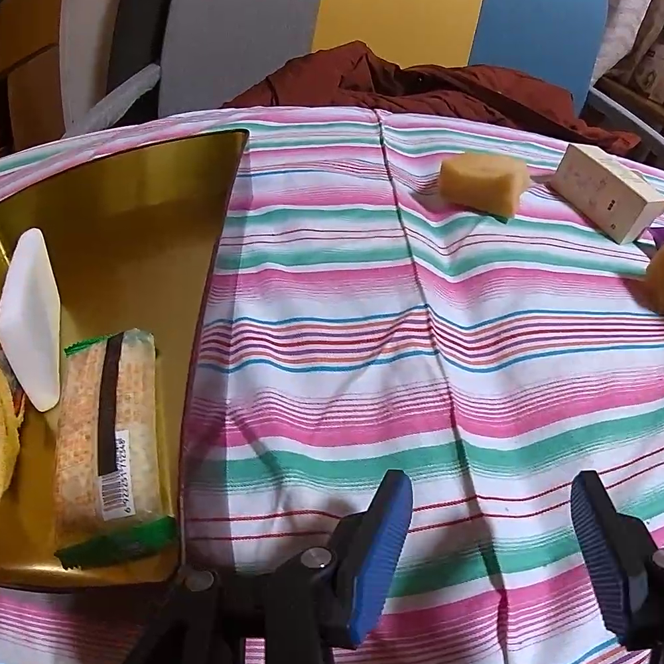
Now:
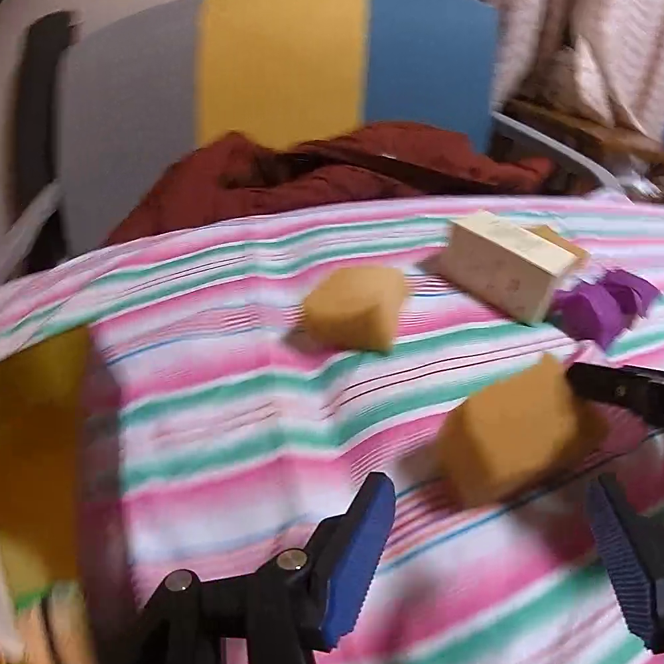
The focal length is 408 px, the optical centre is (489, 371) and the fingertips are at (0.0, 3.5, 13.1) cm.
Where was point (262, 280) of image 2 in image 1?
[390, 151]
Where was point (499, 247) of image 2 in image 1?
[605, 170]
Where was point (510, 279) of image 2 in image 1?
[609, 199]
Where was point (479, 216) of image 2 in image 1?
[585, 147]
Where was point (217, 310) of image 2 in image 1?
[348, 161]
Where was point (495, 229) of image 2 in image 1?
[601, 158]
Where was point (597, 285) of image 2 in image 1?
out of view
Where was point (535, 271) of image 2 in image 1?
[633, 196]
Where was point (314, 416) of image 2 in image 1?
[436, 250]
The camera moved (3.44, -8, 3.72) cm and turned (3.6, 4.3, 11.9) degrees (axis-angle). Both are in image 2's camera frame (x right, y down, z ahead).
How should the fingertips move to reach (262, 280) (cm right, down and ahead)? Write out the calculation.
Match in image 1: (390, 151)
Lens distortion: too large to triangulate
Estimated depth ≈ 29.0 cm
Right of the camera ≈ -18.6 cm
Down from the camera ≈ -7.5 cm
From the fingertips = (right, down, depth) - fingertips = (-18.6, -7.5, 29.0) - (0.0, 3.5, 13.1) = (-18.6, -11.0, 15.9) cm
Between the fingers? no
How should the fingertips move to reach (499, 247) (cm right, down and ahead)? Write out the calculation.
Match in image 1: (605, 170)
Lens distortion: too large to triangulate
Estimated depth ≈ 30.1 cm
Right of the camera ≈ 0.8 cm
Down from the camera ≈ -9.5 cm
From the fingertips = (right, down, depth) - fingertips = (0.8, -9.5, 30.1) - (0.0, 3.5, 13.1) = (0.8, -13.0, 17.0) cm
Between the fingers? no
